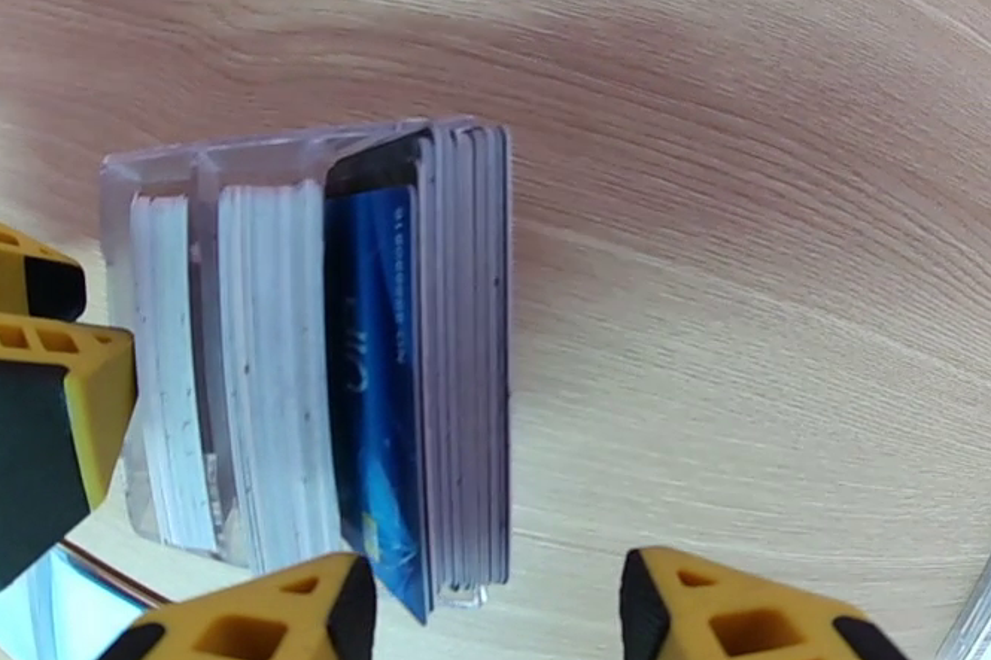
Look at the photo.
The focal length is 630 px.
Query: Tell me how far into the scene the blue card at column 382, row 395 sits, measured from the camera. Measure in inches. Roughly is fine. Don't use digits.
Result: four inches
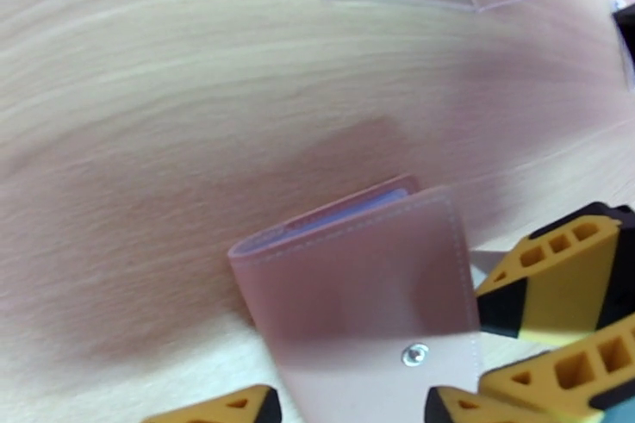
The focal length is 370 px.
Query: Tell me how far into the scene the card holder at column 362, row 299 sits, measured from the camera. Measure in inches. Roughly is fine. Don't use digits.
Result: four inches
